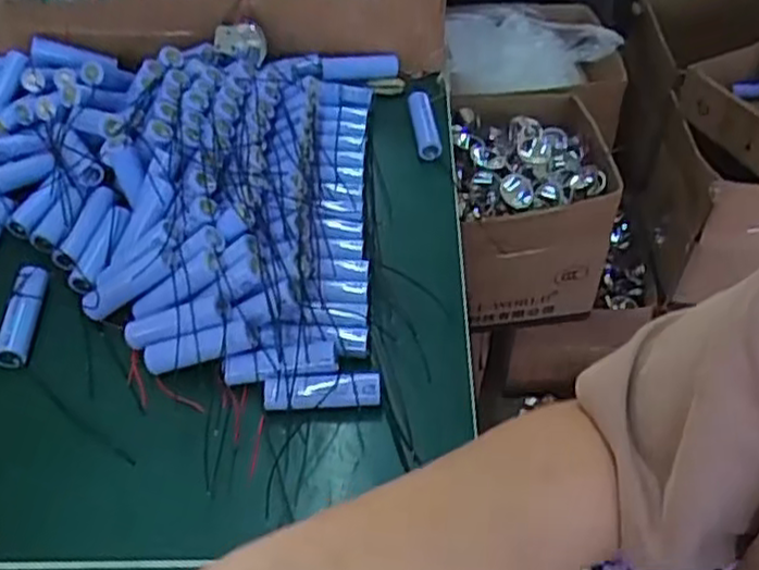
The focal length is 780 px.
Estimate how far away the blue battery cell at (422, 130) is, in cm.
61.4
